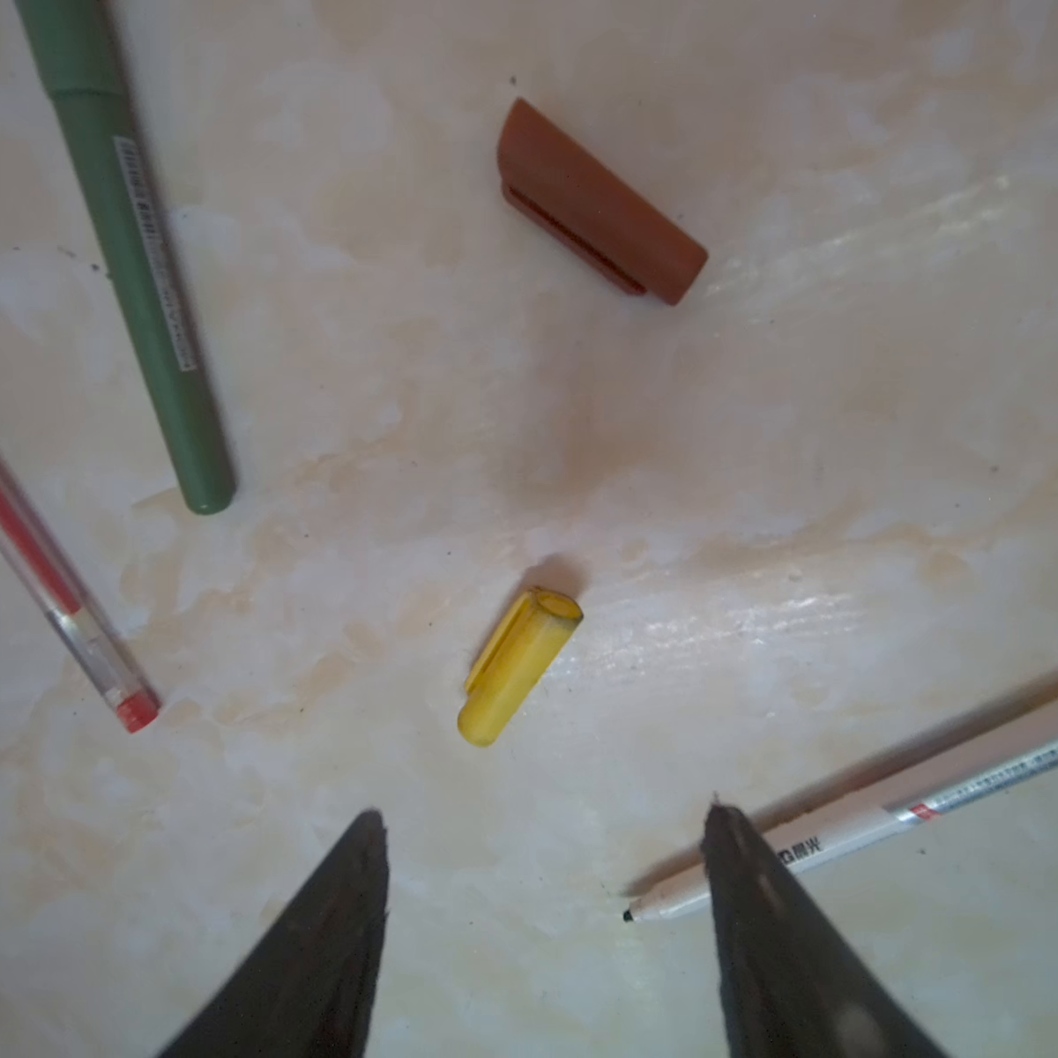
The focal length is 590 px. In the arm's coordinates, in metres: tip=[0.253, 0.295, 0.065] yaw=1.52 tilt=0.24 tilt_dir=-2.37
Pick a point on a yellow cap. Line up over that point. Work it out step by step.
Yellow cap: at (540, 622)
Spot straight below the gripper: (583, 662)
Error right in the image ~ -0.009 m
Error up in the image ~ 0.015 m
Image right, in the arm's axes = (cos(yaw), sin(yaw)) = (cos(1.52), sin(1.52)) = (0.051, 0.999)
Image up, in the arm's axes = (-sin(yaw), cos(yaw)) = (-0.999, 0.051)
Move = error right * image right + error up * image up = -0.009 * (0.051, 0.999) + 0.015 * (-0.999, 0.051) = (-0.015, -0.008) m
Target = tip + move = (0.253, 0.295) + (-0.015, -0.008) = (0.238, 0.287) m
Distance to move = sqrt((-0.015)**2 + (-0.008)**2) = 0.017 m
Already lined up (within 0.02 m)? 0.017 < 0.02, so yes
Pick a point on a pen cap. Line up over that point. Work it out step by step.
Pen cap: at (70, 34)
Spot straight below the gripper: (583, 662)
Error right in the image ~ -0.101 m
Error up in the image ~ 0.124 m
Image right, in the arm's axes = (cos(yaw), sin(yaw)) = (cos(1.52), sin(1.52)) = (0.051, 0.999)
Image up, in the arm's axes = (-sin(yaw), cos(yaw)) = (-0.999, 0.051)
Move = error right * image right + error up * image up = -0.101 * (0.051, 0.999) + 0.124 * (-0.999, 0.051) = (-0.129, -0.095) m
Target = tip + move = (0.253, 0.295) + (-0.129, -0.095) = (0.124, 0.200) m
Distance to move = sqrt((-0.129)**2 + (-0.095)**2) = 0.160 m
Already lined up (within 0.02 m)? 0.160 >= 0.02, so no
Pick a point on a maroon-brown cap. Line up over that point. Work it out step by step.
Maroon-brown cap: at (563, 189)
Spot straight below the gripper: (583, 662)
Error right in the image ~ -0.005 m
Error up in the image ~ 0.097 m
Image right, in the arm's axes = (cos(yaw), sin(yaw)) = (cos(1.52), sin(1.52)) = (0.051, 0.999)
Image up, in the arm's axes = (-sin(yaw), cos(yaw)) = (-0.999, 0.051)
Move = error right * image right + error up * image up = -0.005 * (0.051, 0.999) + 0.097 * (-0.999, 0.051) = (-0.097, 0.000) m
Target = tip + move = (0.253, 0.295) + (-0.097, 0.000) = (0.156, 0.295) m
Distance to move = sqrt((-0.097)**2 + 0.000**2) = 0.097 m
Already lined up (within 0.02 m)? 0.097 >= 0.02, so no
